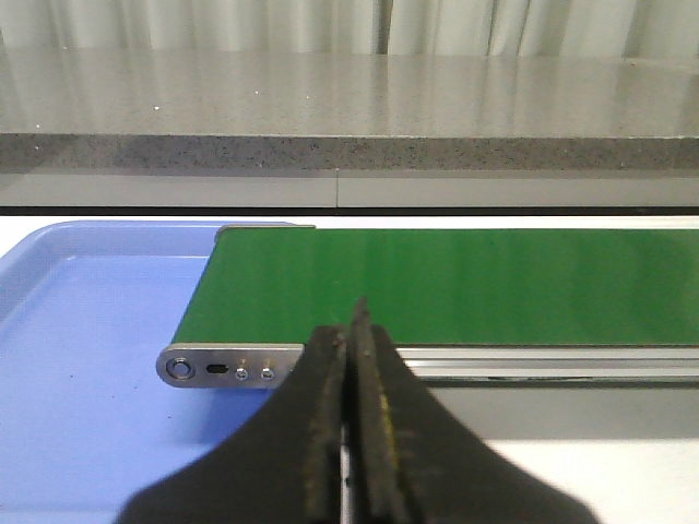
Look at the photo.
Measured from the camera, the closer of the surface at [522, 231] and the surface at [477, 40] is the surface at [522, 231].
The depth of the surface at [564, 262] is 0.391 meters.
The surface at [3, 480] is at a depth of 0.298 meters.
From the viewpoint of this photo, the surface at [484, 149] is 0.590 meters away.
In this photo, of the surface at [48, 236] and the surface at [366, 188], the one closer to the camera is the surface at [48, 236].
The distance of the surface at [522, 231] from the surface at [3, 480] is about 0.385 meters.
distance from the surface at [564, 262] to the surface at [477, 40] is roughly 0.799 meters
